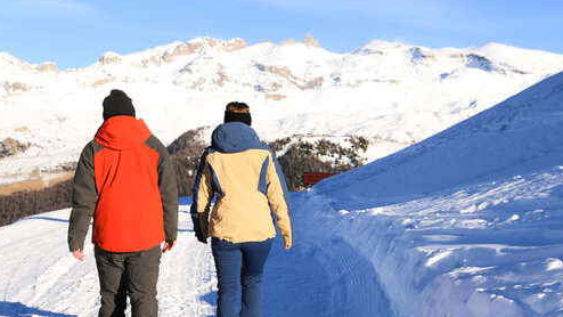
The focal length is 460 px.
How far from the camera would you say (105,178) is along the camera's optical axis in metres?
3.37

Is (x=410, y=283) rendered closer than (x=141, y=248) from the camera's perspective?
No

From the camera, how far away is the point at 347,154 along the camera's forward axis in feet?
246

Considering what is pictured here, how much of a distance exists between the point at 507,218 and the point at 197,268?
4474mm

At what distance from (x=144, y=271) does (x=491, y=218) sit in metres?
4.13

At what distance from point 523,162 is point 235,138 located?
7909 mm

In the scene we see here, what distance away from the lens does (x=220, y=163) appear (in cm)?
354

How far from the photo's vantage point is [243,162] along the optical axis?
11.6 feet

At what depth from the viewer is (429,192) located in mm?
9109

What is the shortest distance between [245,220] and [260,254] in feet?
1.07

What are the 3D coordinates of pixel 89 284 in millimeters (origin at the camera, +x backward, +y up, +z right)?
(-6362, -1776, -2709)

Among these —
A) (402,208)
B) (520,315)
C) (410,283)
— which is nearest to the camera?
(520,315)

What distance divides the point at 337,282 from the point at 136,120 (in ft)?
12.1

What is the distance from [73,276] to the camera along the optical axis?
22.3ft

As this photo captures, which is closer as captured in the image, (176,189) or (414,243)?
(176,189)

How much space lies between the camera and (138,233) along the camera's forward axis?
11.1ft

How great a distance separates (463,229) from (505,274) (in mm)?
1916

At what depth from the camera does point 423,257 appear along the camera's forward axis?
14.3ft

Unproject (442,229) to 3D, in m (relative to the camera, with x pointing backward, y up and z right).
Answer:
(-5.45, -0.83, 1.86)

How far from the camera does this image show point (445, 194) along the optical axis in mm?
8102

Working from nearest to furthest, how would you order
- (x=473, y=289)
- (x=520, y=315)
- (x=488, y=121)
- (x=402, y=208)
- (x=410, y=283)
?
(x=520, y=315), (x=473, y=289), (x=410, y=283), (x=402, y=208), (x=488, y=121)

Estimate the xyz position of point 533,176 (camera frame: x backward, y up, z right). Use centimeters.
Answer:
(-744, -28, 394)
